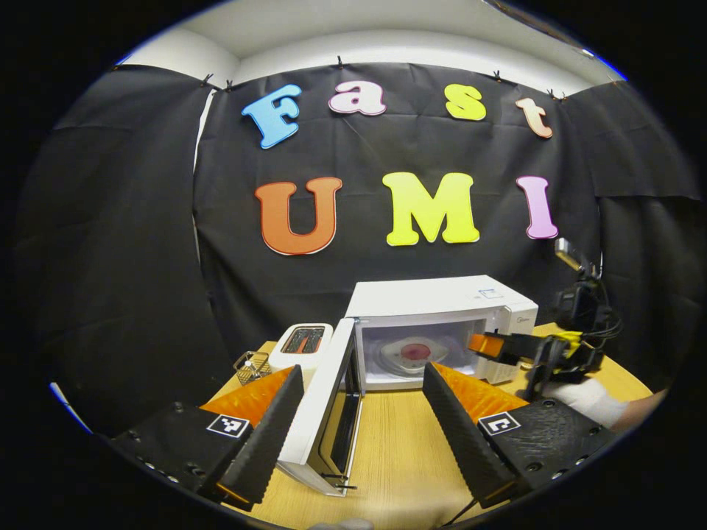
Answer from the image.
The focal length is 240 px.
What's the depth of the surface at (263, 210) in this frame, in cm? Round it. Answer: ~75 centimetres
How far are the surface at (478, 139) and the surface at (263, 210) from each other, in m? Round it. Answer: ~0.86 metres
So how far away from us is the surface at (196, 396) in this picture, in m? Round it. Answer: ~0.60 metres
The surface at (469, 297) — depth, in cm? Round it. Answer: ~45 centimetres
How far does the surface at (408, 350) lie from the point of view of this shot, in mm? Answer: ~566 millimetres
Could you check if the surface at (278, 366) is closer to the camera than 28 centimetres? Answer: no
